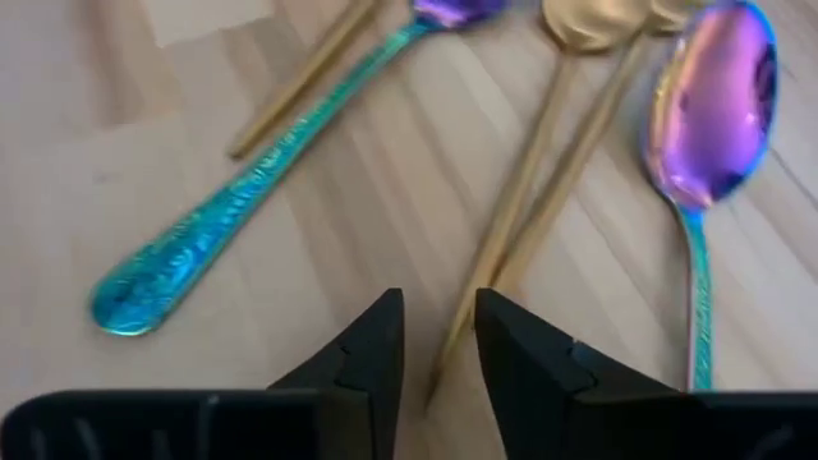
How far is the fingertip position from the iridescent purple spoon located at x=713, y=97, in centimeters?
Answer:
10.7
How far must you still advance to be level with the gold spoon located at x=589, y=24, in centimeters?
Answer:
8.2
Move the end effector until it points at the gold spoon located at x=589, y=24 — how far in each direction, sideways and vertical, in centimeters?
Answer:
right: 6.1 / up: 7.5
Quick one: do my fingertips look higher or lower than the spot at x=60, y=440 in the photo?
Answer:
higher
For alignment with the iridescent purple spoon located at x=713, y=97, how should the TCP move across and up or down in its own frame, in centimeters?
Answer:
right: 8.6 / up: 5.0
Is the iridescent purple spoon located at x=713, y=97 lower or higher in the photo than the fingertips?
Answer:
higher
